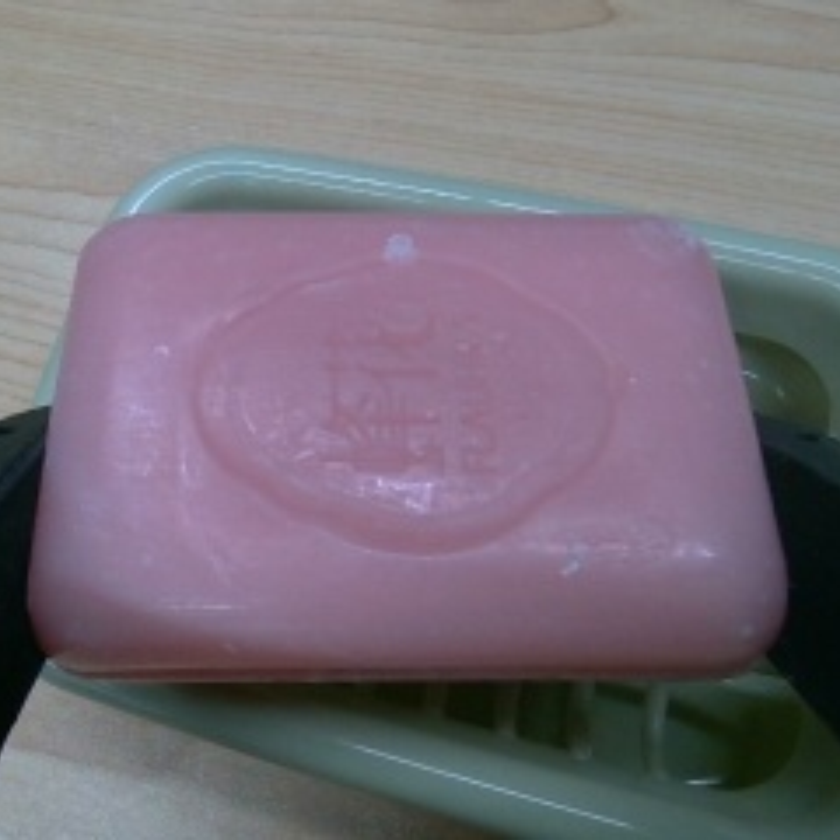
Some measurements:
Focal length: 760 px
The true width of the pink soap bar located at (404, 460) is 0.046 m.
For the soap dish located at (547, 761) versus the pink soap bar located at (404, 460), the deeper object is the soap dish.
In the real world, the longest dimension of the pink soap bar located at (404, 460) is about 0.068 m.
